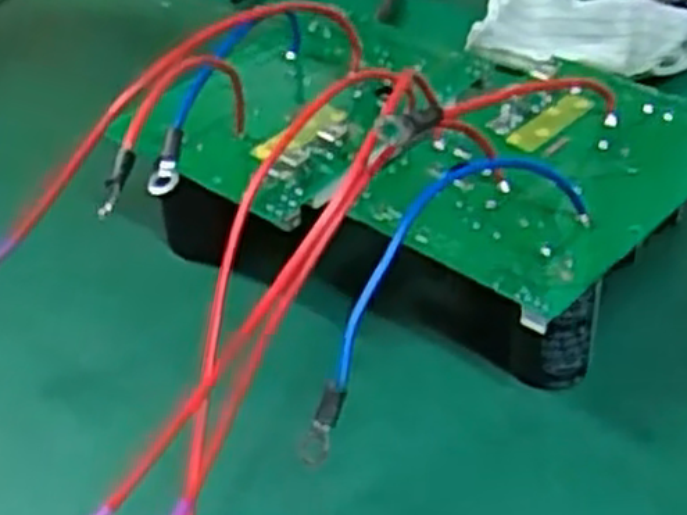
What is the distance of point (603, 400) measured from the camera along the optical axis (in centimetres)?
40.9

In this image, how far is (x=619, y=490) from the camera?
1.223ft

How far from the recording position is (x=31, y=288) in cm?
49.4

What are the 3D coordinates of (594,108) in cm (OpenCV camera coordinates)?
(11.4, -6.7, 47.5)

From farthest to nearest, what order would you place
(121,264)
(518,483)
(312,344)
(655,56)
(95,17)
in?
(95,17) > (655,56) > (121,264) > (312,344) > (518,483)

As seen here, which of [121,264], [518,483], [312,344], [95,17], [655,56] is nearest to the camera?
[518,483]

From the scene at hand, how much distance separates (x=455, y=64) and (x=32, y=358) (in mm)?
247

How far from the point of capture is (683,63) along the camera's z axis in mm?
597

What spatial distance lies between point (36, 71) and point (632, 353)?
16.29 inches

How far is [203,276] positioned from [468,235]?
5.34 inches

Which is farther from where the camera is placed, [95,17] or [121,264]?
[95,17]

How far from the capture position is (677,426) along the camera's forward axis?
0.395 meters

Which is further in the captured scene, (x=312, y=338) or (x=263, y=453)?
(x=312, y=338)

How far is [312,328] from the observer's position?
1.470ft

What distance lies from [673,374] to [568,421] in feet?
0.161

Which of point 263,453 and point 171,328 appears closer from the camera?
point 263,453

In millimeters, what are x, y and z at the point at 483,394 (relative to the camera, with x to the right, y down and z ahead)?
(56, 55, 416)

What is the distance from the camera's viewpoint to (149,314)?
1.524ft

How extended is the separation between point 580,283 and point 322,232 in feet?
0.329

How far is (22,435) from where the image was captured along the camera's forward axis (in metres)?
0.420

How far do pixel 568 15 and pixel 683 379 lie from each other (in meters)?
0.272

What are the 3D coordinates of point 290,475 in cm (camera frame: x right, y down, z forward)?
(-2.0, 8.3, 39.8)

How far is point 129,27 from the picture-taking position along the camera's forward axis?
677 mm
